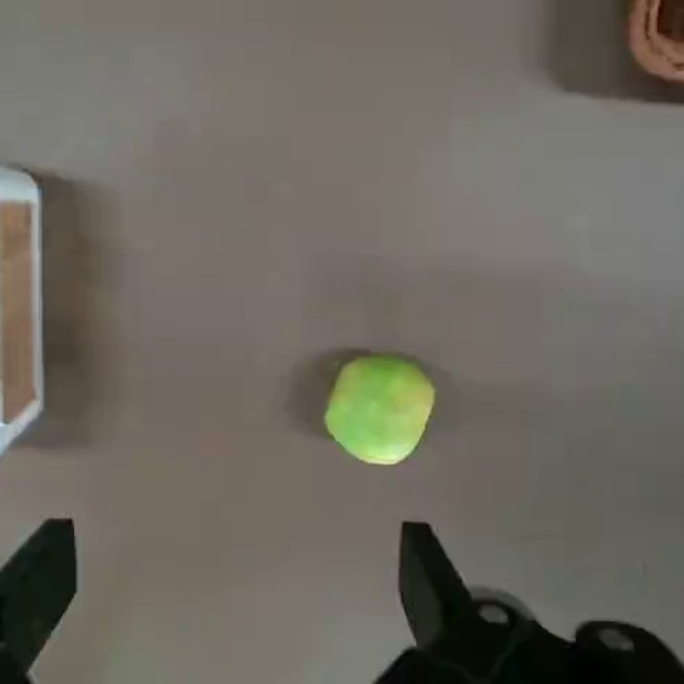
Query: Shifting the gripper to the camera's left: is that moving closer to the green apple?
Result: no
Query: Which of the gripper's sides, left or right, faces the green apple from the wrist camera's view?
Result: right
